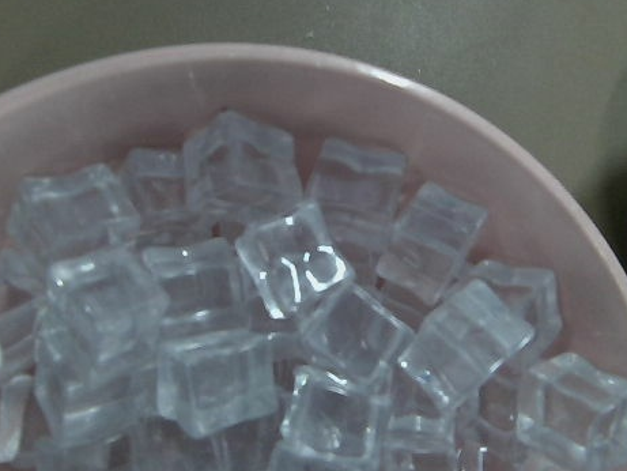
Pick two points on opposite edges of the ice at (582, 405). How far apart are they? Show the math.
True size ≈ 2.7 cm
Edge pixels: (556, 461), (600, 370)
Size in pixels = √((600 − 556)² + (461 − 370)²) = 101 px
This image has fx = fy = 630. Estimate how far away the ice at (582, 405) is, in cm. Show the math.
Distance from the camera = focal length × true size ÷ size in pixels = 630 × 2.7 ÷ 101 = 16.8 cm
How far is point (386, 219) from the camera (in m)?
0.173
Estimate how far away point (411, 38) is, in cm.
25.7
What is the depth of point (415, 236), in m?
0.174
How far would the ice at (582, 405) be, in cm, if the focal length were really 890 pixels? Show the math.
Distance from the camera = focal length × true size ÷ size in pixels = 890 × 2.7 ÷ 101 = 23.8 cm
